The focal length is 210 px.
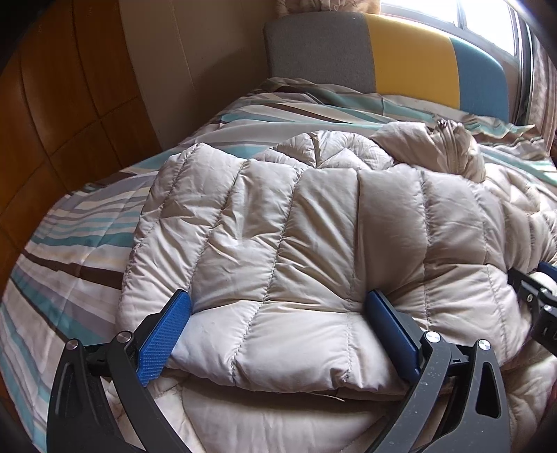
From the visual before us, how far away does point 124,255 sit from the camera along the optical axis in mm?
178

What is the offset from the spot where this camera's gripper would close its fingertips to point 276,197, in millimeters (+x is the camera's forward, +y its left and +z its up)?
(9, 3, 57)

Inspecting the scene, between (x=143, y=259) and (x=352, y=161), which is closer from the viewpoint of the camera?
(x=143, y=259)

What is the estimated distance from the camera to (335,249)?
118 mm

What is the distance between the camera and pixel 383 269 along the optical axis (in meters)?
0.11

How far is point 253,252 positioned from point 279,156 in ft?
0.36

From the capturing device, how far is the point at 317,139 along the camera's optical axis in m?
0.20

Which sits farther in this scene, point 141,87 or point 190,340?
point 141,87

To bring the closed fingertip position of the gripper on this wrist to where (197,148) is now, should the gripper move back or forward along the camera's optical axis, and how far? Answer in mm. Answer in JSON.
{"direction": "forward", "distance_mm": 27}

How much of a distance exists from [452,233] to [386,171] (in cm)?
6.4

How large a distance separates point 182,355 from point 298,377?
0.189 feet

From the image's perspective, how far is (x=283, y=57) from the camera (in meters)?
0.58

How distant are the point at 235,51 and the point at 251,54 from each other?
0.293 feet

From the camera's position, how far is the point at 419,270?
101 millimetres

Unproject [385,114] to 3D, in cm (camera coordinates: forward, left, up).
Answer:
(54.7, -32.6, 37.1)

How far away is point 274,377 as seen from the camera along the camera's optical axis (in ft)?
0.25

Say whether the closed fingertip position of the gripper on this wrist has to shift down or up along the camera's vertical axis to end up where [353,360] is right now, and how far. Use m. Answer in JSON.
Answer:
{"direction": "down", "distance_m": 0.019}

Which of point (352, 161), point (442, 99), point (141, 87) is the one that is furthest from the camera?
point (141, 87)

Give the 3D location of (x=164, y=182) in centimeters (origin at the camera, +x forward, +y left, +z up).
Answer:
(14.8, 9.1, 3.9)

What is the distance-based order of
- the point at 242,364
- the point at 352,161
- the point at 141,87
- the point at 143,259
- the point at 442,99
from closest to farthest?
the point at 242,364, the point at 143,259, the point at 352,161, the point at 442,99, the point at 141,87

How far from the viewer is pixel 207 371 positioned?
82 mm

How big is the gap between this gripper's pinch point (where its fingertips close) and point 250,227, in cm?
4.2

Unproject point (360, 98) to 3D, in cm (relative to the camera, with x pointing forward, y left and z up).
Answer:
(55.9, -25.2, 42.7)

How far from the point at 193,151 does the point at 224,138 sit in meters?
0.26

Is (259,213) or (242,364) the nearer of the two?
(242,364)

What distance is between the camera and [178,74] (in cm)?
88.6

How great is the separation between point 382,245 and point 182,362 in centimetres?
12.3
